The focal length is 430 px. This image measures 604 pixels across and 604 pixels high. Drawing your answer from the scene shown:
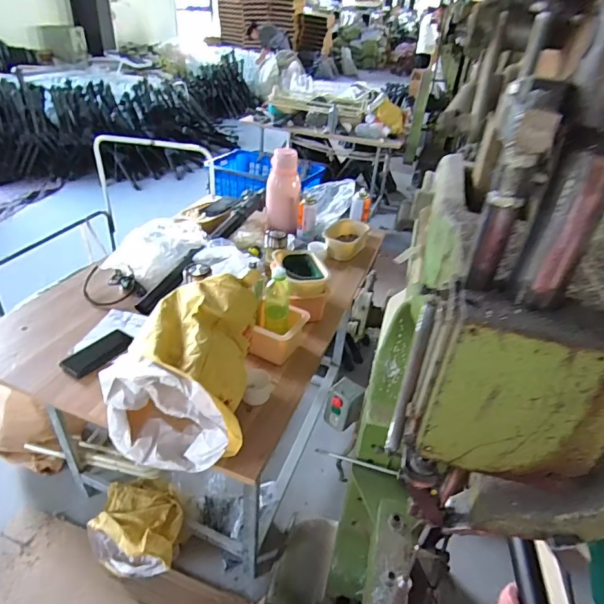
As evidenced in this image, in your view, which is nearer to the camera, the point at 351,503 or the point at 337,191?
the point at 351,503

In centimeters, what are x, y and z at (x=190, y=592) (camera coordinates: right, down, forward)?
(-32.5, 84.9, 125.7)

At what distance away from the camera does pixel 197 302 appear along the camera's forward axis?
849mm

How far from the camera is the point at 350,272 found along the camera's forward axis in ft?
4.880

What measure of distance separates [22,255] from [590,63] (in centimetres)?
214.4

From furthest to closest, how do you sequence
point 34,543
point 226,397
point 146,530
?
point 34,543 → point 146,530 → point 226,397

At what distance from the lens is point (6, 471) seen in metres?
1.688

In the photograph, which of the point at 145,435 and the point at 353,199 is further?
the point at 353,199

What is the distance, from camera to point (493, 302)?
0.246 m

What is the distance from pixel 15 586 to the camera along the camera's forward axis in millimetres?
1273

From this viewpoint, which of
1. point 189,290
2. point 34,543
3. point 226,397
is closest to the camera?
point 226,397

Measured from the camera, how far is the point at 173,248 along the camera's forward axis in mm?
1322

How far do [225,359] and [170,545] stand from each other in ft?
2.472

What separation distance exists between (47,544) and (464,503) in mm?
1492

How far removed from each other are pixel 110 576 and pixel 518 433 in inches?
57.66

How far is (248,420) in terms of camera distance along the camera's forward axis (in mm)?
907

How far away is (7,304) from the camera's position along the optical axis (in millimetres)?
1788

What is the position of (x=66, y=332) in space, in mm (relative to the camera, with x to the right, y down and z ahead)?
(-588, 76, 1073)

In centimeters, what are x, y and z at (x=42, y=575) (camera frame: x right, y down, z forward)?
(-78.5, 82.8, 130.1)

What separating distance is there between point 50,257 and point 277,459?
1.380m

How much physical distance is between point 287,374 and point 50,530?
1.031m

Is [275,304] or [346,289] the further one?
[346,289]

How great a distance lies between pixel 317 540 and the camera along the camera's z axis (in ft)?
4.435
